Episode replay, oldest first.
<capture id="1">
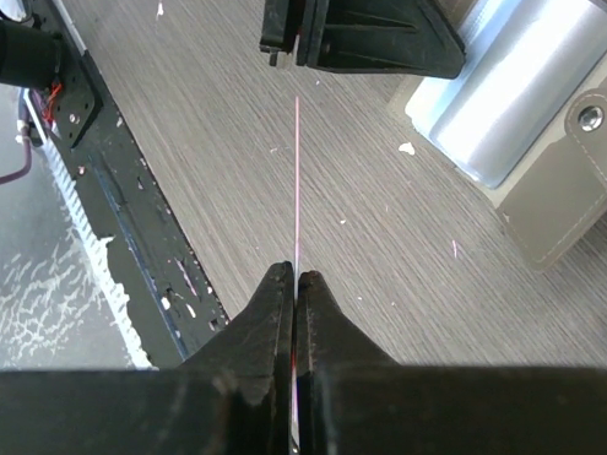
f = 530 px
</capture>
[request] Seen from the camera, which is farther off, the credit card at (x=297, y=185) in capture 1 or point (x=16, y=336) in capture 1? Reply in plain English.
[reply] When the credit card at (x=297, y=185) in capture 1 and point (x=16, y=336) in capture 1 are compared by camera distance, the farther is point (x=16, y=336) in capture 1.
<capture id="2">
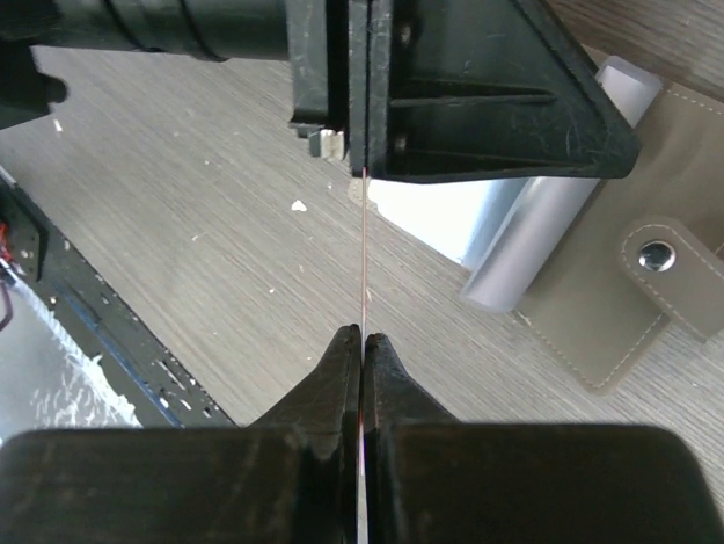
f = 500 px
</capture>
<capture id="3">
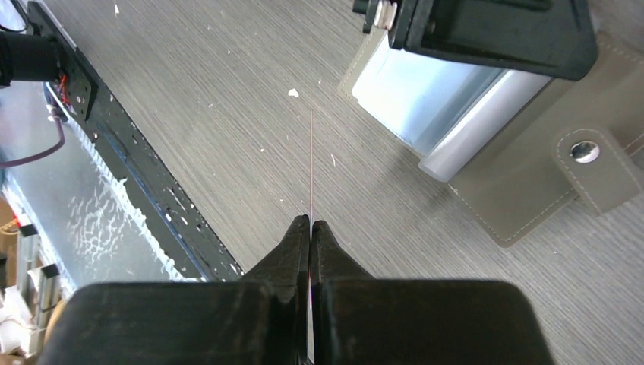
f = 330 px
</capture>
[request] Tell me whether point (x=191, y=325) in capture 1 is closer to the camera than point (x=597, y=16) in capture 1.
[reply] No.
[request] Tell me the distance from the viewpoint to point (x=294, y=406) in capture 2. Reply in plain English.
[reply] Point (x=294, y=406) in capture 2 sits 8.8 cm from the camera.
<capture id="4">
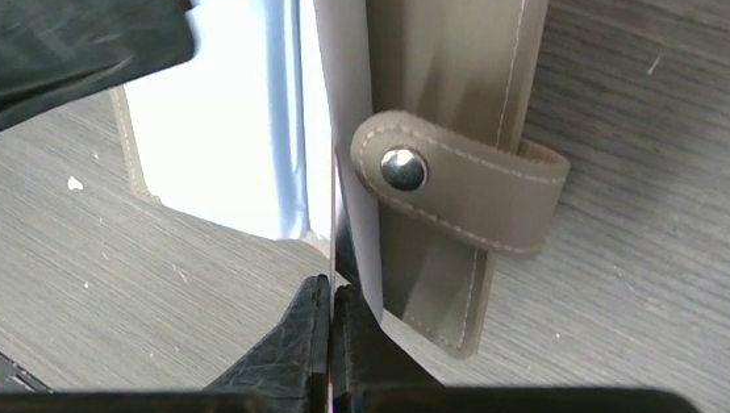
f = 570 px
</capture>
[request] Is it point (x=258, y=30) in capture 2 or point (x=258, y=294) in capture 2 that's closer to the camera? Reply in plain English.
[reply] Of point (x=258, y=30) in capture 2 and point (x=258, y=294) in capture 2, the camera is closer to point (x=258, y=30) in capture 2.
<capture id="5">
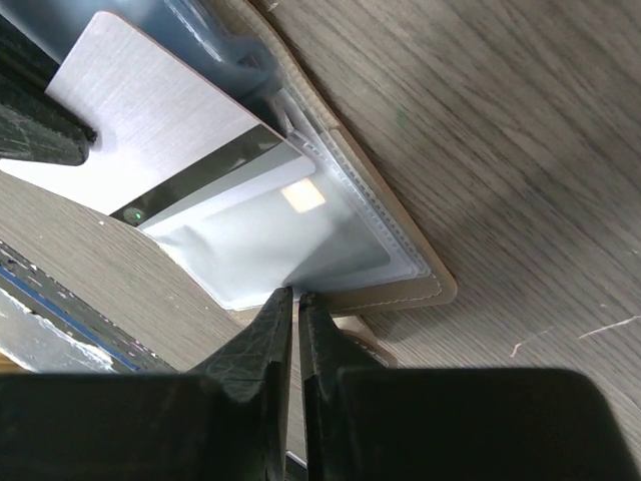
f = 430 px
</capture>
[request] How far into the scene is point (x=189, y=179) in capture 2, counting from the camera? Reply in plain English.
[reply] The camera is separated from point (x=189, y=179) in capture 2 by 34.7 cm.
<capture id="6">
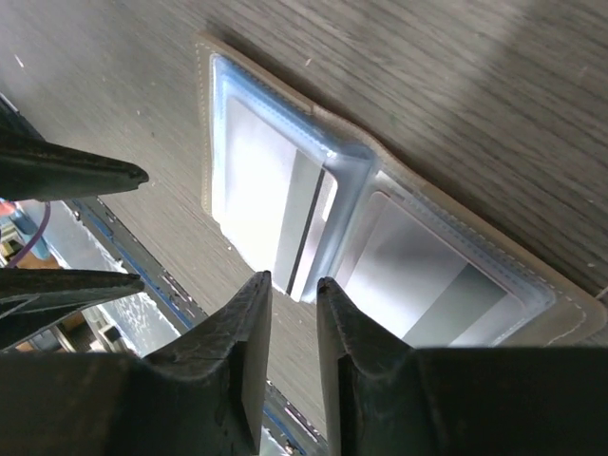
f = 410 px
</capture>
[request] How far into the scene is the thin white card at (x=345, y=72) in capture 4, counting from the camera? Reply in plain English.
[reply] The estimated depth of the thin white card at (x=345, y=72) in capture 4 from the camera is 13.5 cm.
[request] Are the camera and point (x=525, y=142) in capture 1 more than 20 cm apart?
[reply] Yes.
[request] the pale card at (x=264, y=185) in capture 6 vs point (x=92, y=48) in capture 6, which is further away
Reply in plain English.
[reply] Between the pale card at (x=264, y=185) in capture 6 and point (x=92, y=48) in capture 6, the more distant from the lens is point (x=92, y=48) in capture 6.
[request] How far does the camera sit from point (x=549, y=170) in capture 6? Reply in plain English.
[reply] The estimated depth of point (x=549, y=170) in capture 6 from the camera is 9.7 cm.
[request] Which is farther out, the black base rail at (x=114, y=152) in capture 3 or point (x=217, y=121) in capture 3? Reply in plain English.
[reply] Comparing point (x=217, y=121) in capture 3 and the black base rail at (x=114, y=152) in capture 3, the more distant object is the black base rail at (x=114, y=152) in capture 3.
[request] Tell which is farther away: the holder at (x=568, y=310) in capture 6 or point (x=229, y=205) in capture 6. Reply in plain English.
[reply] Checking the holder at (x=568, y=310) in capture 6 against point (x=229, y=205) in capture 6, the farther from the camera turns out to be point (x=229, y=205) in capture 6.
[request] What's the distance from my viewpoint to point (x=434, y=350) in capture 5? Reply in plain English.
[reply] Judging by eye, point (x=434, y=350) in capture 5 is 14.5 cm from the camera.
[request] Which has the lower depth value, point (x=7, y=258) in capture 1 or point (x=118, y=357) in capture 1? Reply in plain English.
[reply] Checking point (x=7, y=258) in capture 1 against point (x=118, y=357) in capture 1, the one with less depth is point (x=118, y=357) in capture 1.
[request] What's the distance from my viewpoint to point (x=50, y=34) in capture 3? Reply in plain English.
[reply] From where the picture was taken, point (x=50, y=34) in capture 3 is about 46.9 cm away.
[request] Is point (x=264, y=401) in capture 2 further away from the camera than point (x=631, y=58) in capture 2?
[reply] Yes.
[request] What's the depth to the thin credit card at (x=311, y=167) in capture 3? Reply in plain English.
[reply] The thin credit card at (x=311, y=167) in capture 3 sits 27.7 cm from the camera.
